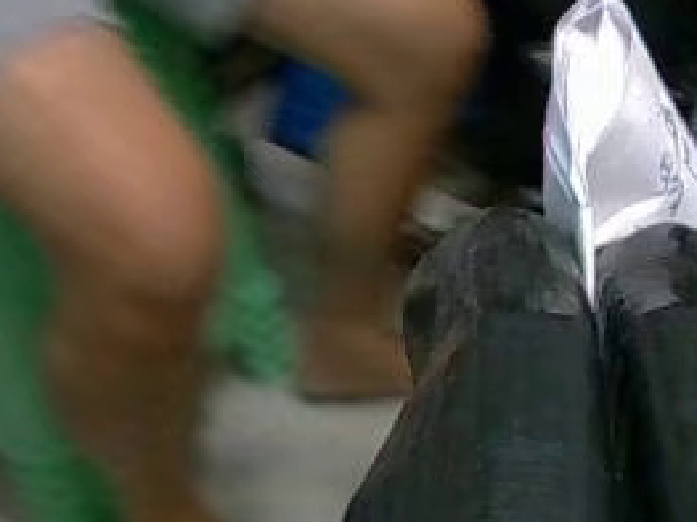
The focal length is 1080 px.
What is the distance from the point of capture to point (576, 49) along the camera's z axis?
10.4 cm

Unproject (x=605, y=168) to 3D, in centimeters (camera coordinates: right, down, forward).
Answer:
(2.4, -0.8, 9.7)

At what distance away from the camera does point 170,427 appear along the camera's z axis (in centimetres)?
84.4

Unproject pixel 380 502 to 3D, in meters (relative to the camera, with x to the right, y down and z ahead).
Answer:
(0.002, 0.014, 0.064)

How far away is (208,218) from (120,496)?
0.901 ft

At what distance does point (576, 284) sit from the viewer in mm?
80

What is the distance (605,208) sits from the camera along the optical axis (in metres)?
0.096

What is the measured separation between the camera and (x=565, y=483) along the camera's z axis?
0.060 metres

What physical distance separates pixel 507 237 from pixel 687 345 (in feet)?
0.070

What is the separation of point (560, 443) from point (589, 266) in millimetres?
28

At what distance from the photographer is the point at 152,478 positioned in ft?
2.849

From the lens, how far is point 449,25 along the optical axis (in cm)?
89.7

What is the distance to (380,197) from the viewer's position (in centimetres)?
98.3

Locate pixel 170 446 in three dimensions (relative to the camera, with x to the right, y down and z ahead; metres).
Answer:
(-0.133, 0.142, 0.856)

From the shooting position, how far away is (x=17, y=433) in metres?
1.007
